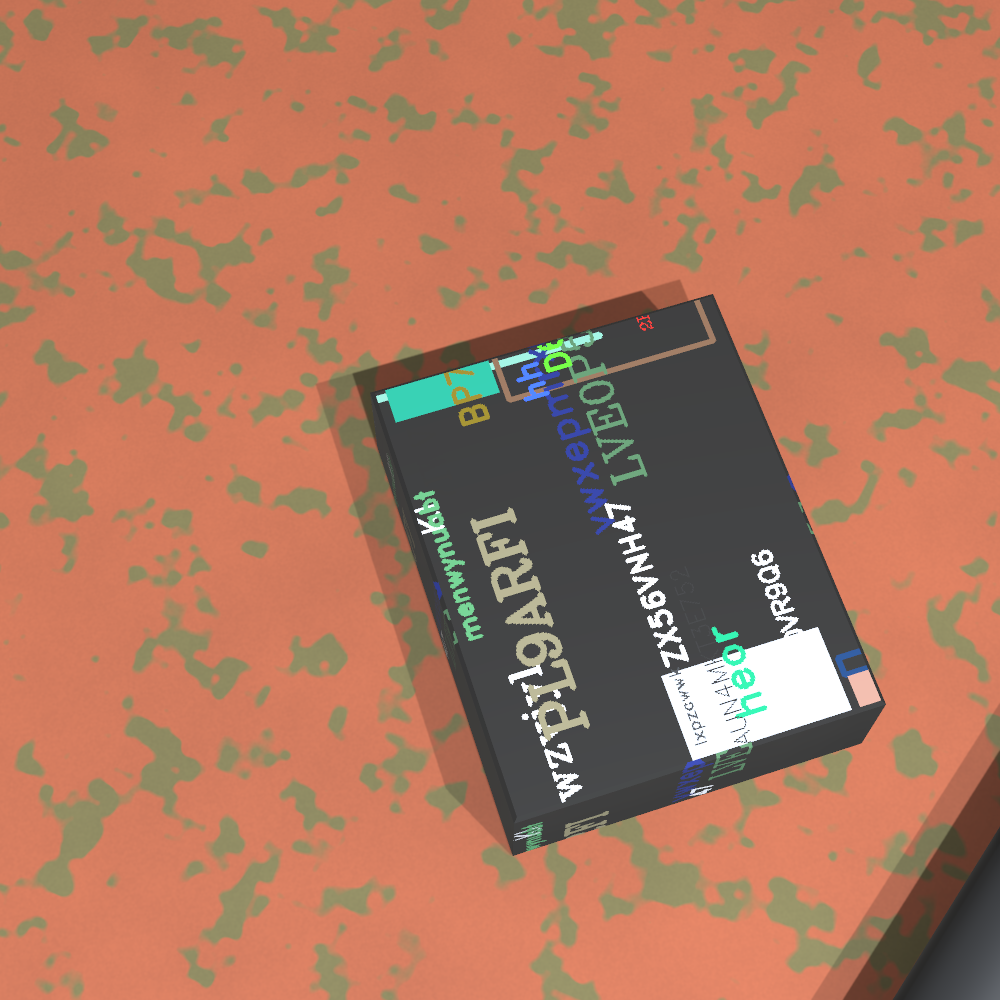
**Report the depth value at the box located at x=621, y=573.**
36 centimetres.

**Is the point at x=69, y=124 more distant from the camera than 90 centimetres? True or false?**
False.

**how far is the box located at x=621, y=573 from the point at x=675, y=74 in real life**
14 centimetres.

**If I drew a straight line from the point at x=253, y=700 to the point at x=69, y=124, how long would it be?**
14 centimetres.

**In this picture, how far from the camera is the point at x=249, y=178?**
43 centimetres.

**Let me know the depth of the point at x=253, y=700.**
38 centimetres.

**need distance the point at x=642, y=730 to the point at x=698, y=288**
11 centimetres.

**Depth reading at the point at x=675, y=74?**
44 centimetres.

